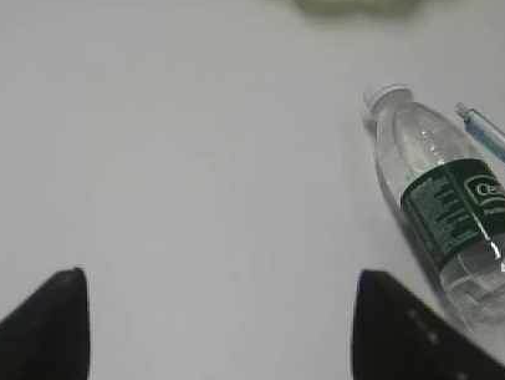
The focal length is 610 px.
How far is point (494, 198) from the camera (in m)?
0.355
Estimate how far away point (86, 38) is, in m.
0.553
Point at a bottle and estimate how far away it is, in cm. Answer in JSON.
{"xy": [494, 266], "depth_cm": 33.6}
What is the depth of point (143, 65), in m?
0.526
